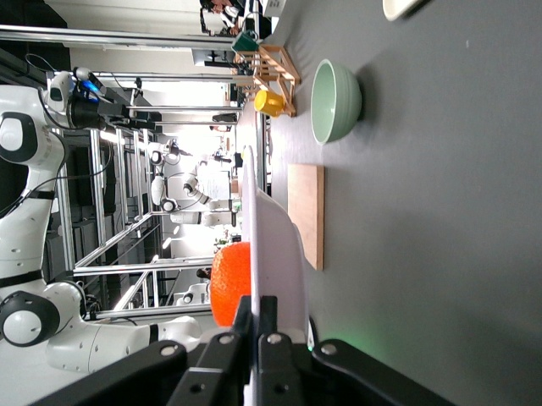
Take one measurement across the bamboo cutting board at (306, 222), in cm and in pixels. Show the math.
Physical size ≈ 23.1 cm
Edge pixels: (306, 165), (306, 256)
Size in the image = 256 - 165 = 91 px
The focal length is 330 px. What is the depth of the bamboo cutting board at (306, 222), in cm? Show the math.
Depth = focal length × physical size / size in the image = 330 × 23.1 / 91 = 83.8 cm
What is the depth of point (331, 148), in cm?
66.9
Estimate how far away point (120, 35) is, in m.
1.323
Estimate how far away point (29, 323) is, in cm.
67.5
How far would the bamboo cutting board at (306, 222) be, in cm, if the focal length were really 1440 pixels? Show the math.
Depth = focal length × physical size / size in the image = 1440 × 23.1 / 91 = 365.5 cm
